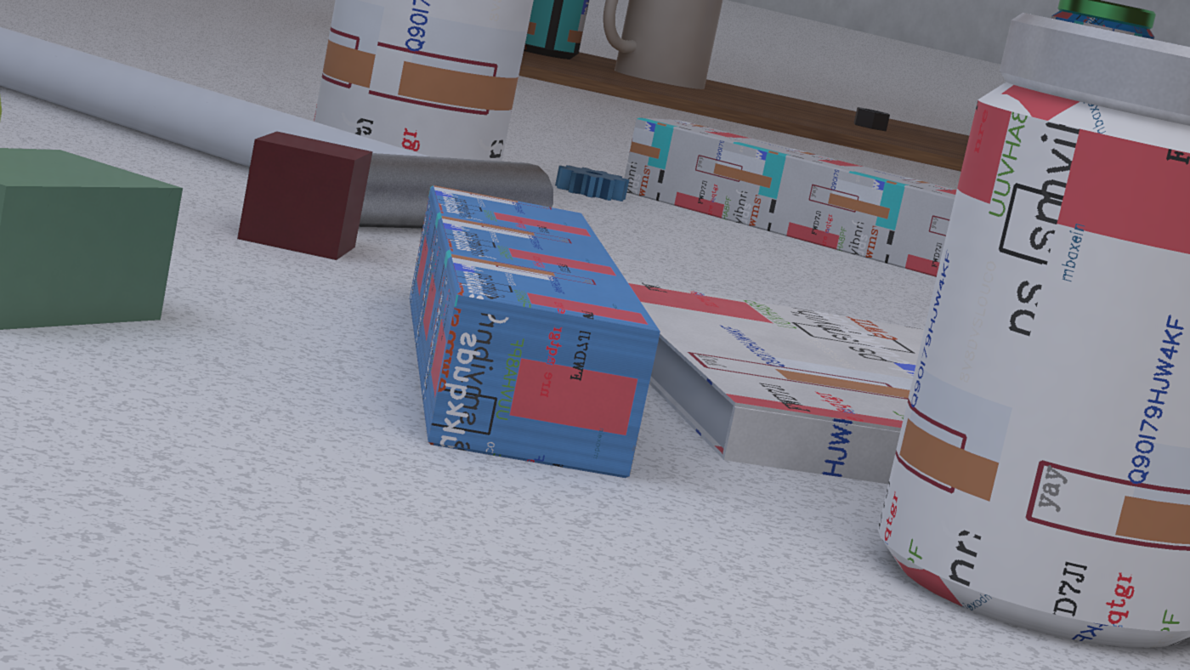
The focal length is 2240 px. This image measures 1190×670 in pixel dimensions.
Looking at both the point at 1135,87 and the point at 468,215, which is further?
the point at 468,215

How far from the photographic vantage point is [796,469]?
56.6 centimetres

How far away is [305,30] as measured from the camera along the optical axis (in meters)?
1.715

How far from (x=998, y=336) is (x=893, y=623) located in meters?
0.063

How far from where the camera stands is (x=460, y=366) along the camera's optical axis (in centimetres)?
51.2

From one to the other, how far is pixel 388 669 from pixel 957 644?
0.132 meters

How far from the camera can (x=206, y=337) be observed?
1.901 feet

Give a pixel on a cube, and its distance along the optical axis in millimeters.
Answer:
[304,195], 731 millimeters

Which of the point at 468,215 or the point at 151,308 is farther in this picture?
the point at 468,215

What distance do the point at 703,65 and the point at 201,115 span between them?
971mm

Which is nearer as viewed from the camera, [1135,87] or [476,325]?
[1135,87]

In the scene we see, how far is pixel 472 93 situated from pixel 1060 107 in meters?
0.504

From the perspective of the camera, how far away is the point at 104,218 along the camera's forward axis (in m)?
0.562

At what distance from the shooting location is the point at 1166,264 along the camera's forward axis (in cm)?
44.4

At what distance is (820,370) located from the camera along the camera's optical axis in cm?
62.9

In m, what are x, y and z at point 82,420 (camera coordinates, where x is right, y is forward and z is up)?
(-0.109, 0.476, -0.018)

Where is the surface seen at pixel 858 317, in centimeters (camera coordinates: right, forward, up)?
(9.9, 84.3, 0.7)

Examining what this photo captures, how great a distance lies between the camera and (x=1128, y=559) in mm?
455
